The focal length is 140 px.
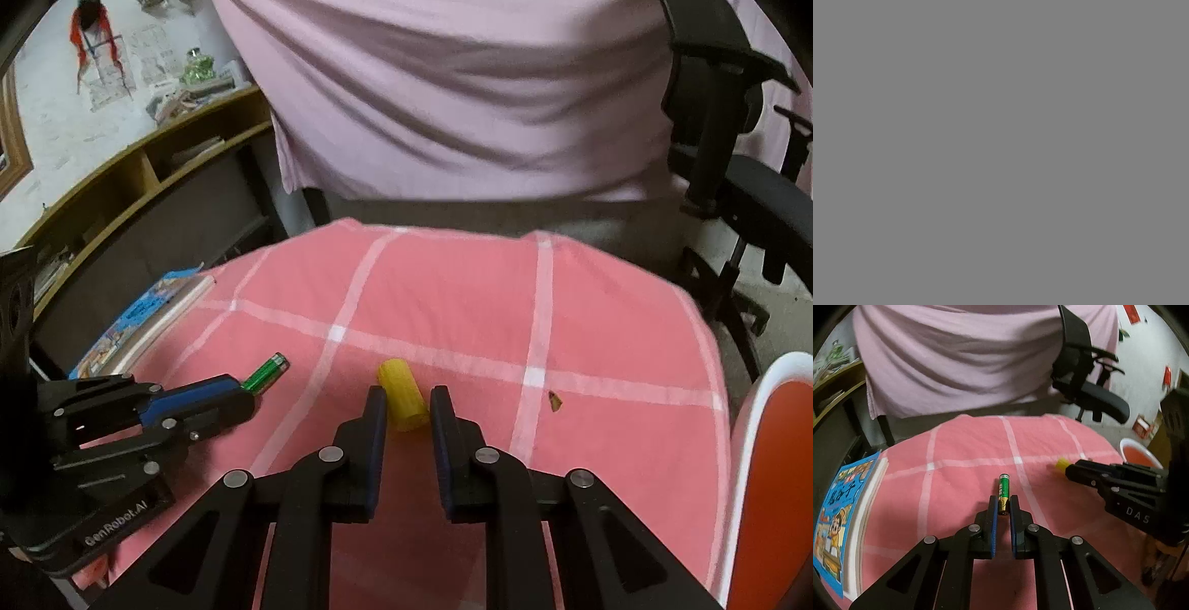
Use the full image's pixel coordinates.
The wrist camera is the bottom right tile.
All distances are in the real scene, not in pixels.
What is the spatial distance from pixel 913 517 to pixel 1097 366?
130.6 cm

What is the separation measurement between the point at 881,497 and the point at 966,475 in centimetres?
10.7

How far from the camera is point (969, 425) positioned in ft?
0.650

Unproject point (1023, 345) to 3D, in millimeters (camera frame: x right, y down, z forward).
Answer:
(122, -685, 622)

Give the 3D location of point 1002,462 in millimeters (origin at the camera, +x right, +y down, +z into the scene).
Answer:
(1, -1, 164)

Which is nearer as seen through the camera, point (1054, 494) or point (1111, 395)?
point (1054, 494)

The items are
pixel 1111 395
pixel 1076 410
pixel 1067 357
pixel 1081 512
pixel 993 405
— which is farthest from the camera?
pixel 1076 410

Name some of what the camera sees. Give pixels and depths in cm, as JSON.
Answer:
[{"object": "green battery", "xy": [1004, 490], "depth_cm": 12.9}, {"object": "hanging pale pink sheet", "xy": [958, 356], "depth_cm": 59.7}, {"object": "black office chair", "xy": [1090, 382], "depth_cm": 70.1}, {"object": "pink checked cloth", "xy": [978, 450], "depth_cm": 17.0}]

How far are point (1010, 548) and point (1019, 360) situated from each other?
92.3 centimetres

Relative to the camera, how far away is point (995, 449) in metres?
0.173

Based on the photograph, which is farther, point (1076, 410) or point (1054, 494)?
point (1076, 410)

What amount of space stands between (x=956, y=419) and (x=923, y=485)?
12.5 centimetres

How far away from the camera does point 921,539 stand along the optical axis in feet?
0.306

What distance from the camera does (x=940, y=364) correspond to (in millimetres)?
594

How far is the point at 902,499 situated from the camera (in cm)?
11.8

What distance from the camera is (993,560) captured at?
0.293 ft

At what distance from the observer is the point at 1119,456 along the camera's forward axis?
0.206 metres

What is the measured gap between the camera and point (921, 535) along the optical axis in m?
0.095
